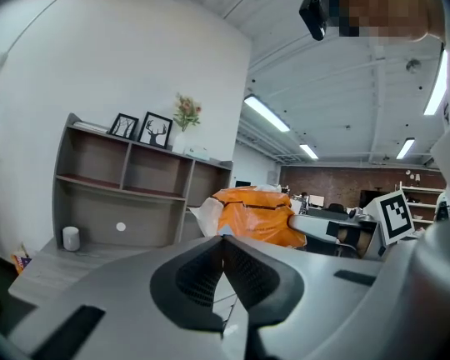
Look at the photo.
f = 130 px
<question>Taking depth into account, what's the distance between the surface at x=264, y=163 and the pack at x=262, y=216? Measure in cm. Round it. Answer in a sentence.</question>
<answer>In the real scene, the surface at x=264, y=163 and the pack at x=262, y=216 are separated by 471 cm, point to point.</answer>
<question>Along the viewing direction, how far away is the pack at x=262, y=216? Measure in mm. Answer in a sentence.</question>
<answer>From the lens, the pack at x=262, y=216 is about 171 mm away.</answer>
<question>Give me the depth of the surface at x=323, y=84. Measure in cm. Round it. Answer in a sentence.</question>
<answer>The distance from the camera to the surface at x=323, y=84 is 136 cm.</answer>
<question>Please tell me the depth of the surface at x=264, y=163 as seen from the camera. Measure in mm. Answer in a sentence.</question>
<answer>Seen from the camera, the surface at x=264, y=163 lies at a depth of 4608 mm.</answer>
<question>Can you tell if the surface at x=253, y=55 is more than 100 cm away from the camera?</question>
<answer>Yes</answer>
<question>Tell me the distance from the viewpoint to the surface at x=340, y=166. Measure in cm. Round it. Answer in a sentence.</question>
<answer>From the lens, the surface at x=340, y=166 is about 357 cm away.</answer>
